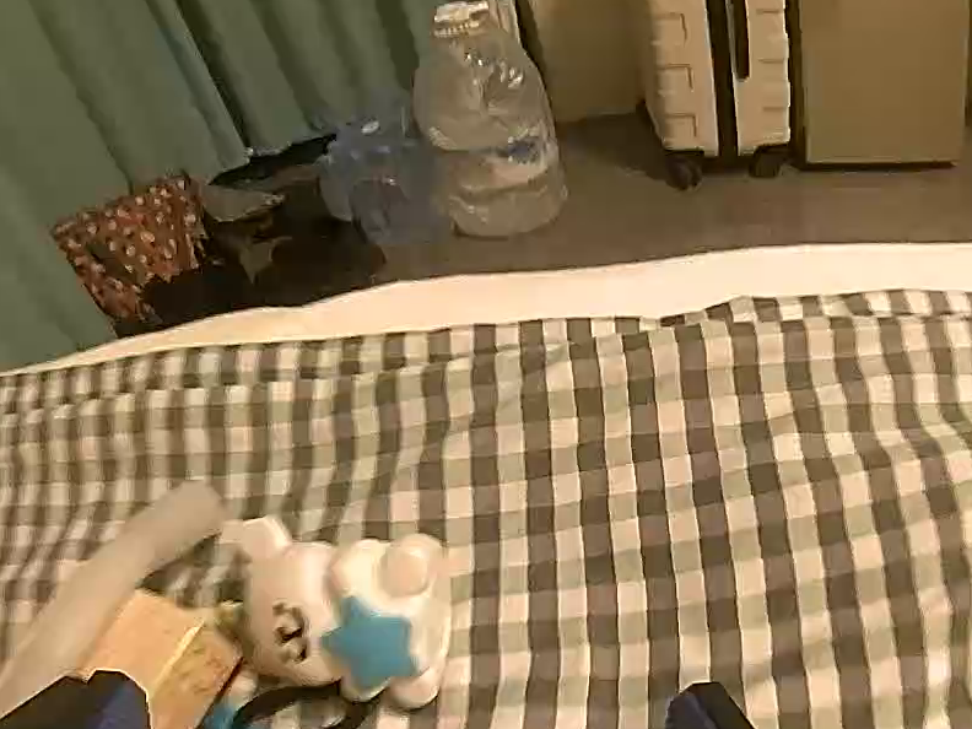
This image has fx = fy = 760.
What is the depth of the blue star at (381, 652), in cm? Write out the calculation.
Actual size ≈ 2.5 cm
Edges: (331, 631), (416, 667)
Size in the image = √((416 - 331)² + (667 - 631)²) = 92 px
Depth = focal length × actual size / size in the image = 760 × 2.5 / 92 = 20.7 cm
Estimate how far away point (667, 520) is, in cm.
22.0
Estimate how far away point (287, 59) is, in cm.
166.0
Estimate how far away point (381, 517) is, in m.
0.255
